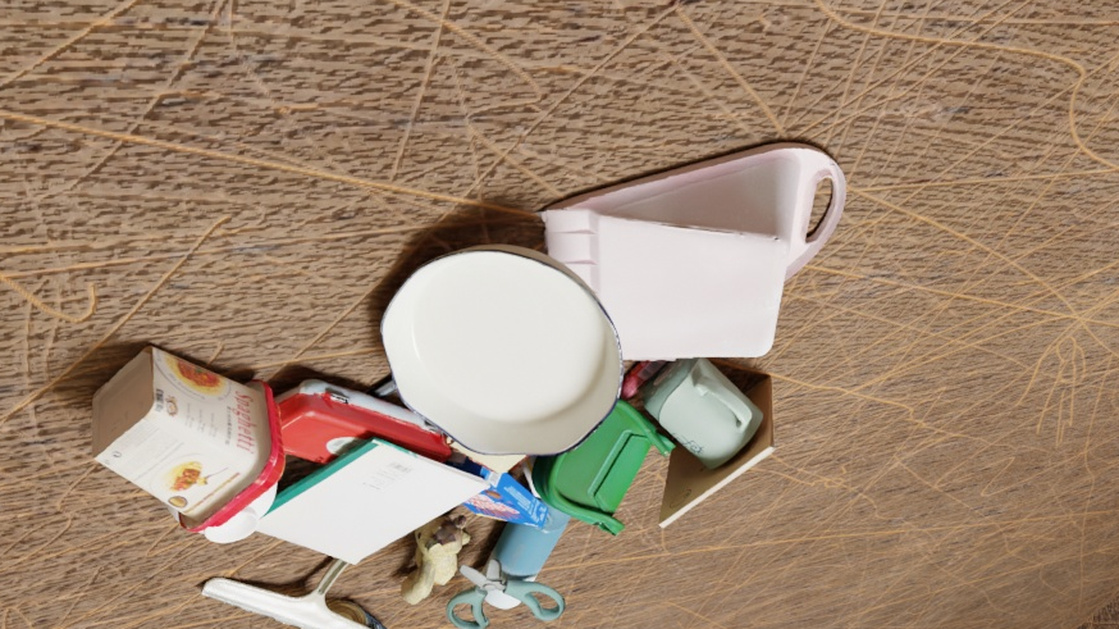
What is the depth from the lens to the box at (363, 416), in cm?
109.7
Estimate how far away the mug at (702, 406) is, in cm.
120.5
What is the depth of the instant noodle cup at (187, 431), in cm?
96.2
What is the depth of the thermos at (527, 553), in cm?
139.2
